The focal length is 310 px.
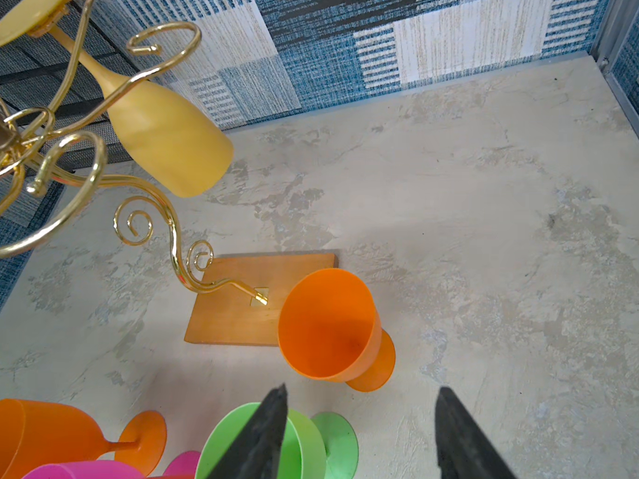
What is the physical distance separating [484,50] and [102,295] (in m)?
0.792

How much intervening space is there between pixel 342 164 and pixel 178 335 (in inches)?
14.25

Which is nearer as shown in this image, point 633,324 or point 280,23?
point 633,324

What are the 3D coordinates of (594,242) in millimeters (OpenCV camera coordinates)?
(345, 3, 350)

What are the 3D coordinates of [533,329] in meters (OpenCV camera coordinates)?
(0.250, 0.099, 0.336)

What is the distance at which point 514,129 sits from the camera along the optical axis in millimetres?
457

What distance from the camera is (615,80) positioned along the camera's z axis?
0.445m

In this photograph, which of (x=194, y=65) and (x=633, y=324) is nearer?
(x=633, y=324)

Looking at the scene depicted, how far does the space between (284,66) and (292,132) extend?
0.372 feet

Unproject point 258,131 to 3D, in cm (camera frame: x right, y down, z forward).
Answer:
(-12.1, -20.9, 66.6)

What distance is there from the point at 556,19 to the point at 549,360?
512mm

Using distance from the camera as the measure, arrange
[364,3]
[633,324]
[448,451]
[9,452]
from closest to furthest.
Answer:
[448,451] < [633,324] < [9,452] < [364,3]

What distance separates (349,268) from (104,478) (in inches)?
12.33

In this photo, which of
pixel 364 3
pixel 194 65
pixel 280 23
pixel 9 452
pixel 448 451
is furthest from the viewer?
pixel 194 65

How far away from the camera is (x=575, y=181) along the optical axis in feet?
1.276

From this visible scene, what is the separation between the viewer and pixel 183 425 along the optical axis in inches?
17.44

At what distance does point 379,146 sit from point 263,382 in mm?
388

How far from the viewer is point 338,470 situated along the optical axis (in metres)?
0.351

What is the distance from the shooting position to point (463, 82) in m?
0.535

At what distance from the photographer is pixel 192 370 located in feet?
1.556

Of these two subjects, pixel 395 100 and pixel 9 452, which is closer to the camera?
pixel 9 452

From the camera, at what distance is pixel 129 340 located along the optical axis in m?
0.538

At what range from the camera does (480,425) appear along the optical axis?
1.048 feet
